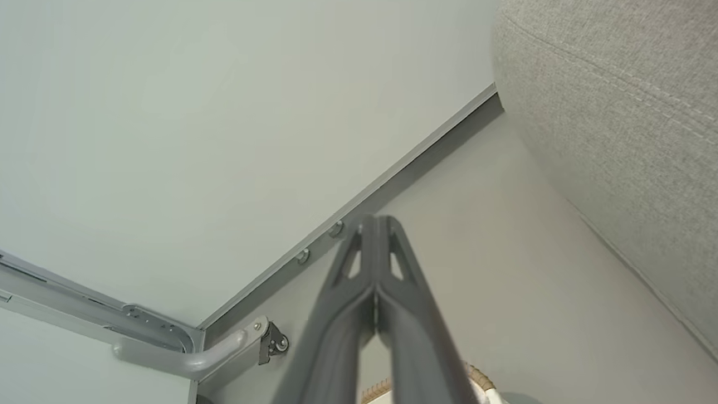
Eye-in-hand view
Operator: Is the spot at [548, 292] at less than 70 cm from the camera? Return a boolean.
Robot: true
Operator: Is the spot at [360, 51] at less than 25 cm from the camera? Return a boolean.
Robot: false
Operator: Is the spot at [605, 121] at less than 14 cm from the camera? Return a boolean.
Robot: false
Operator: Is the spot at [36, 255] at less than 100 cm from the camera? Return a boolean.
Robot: true
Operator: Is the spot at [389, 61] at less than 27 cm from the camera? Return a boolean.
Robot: false
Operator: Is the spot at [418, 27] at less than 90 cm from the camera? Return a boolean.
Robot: true
